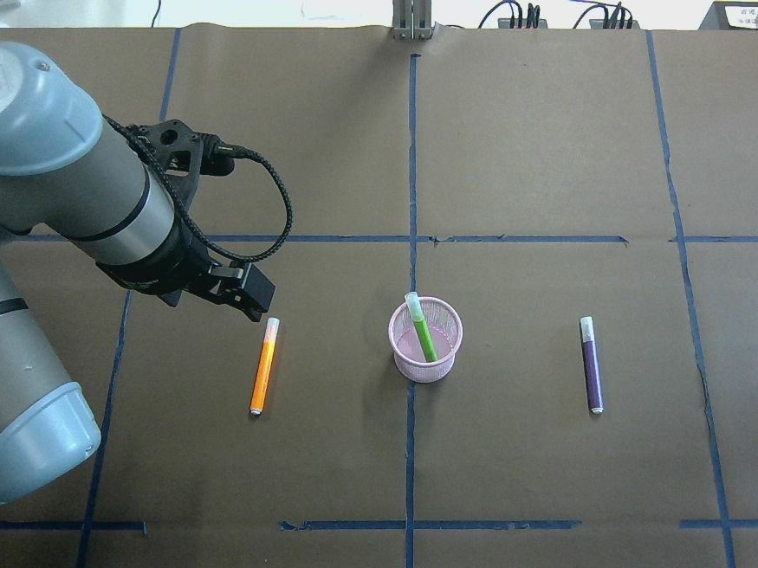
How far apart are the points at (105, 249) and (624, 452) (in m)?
0.647
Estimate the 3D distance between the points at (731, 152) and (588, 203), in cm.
25.1
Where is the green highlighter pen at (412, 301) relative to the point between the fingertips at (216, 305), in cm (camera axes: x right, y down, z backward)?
20.0, -0.6, -12.7
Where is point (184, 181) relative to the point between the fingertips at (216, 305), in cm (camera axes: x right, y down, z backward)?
2.6, -9.6, 14.7
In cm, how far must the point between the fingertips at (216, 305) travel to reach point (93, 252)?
19.7
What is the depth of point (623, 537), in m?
0.756
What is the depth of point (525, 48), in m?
1.026
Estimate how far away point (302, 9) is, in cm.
118.6
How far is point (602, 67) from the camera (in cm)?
101.8
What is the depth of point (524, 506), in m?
0.765
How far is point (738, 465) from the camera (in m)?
0.788
